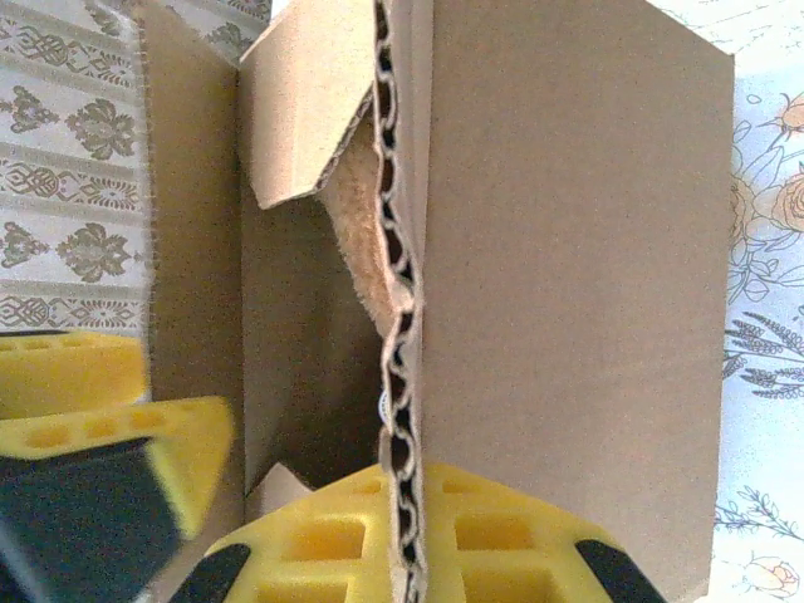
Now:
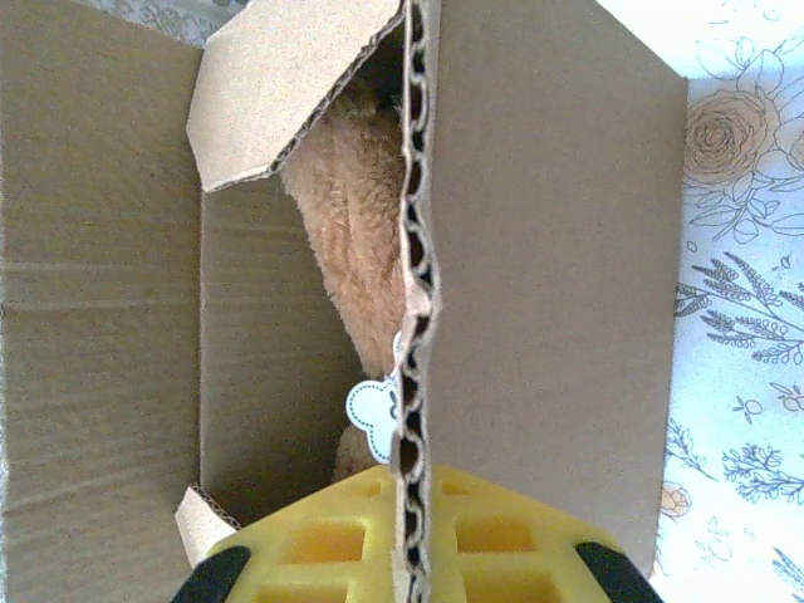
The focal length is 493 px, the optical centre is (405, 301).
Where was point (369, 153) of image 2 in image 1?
hidden
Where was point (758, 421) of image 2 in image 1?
out of view
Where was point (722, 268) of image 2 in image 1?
[746, 327]
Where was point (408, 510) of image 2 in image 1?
on the gripper
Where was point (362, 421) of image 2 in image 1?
hidden
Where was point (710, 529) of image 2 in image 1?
out of view
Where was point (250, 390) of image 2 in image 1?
hidden
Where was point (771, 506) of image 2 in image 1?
out of view
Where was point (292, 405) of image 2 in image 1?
hidden
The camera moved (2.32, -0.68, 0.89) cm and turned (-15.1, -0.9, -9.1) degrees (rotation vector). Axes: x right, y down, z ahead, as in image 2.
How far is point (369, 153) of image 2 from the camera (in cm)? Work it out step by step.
Same point in image 1: hidden, so can't triangulate
Estimated depth ≈ 17.3 cm
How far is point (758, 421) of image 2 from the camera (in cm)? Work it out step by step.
Same point in image 1: out of view, so can't triangulate
Estimated depth ≈ 19.8 cm
